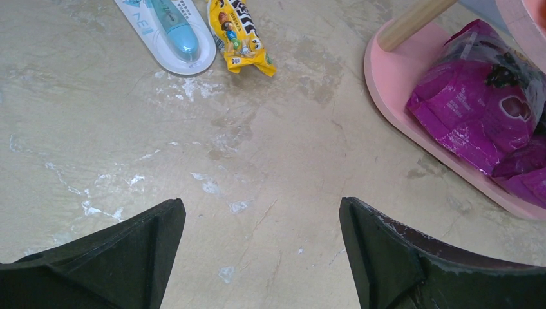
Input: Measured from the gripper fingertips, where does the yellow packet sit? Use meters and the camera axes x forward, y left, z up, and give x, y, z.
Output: [0.157, 0.034, 0.149]
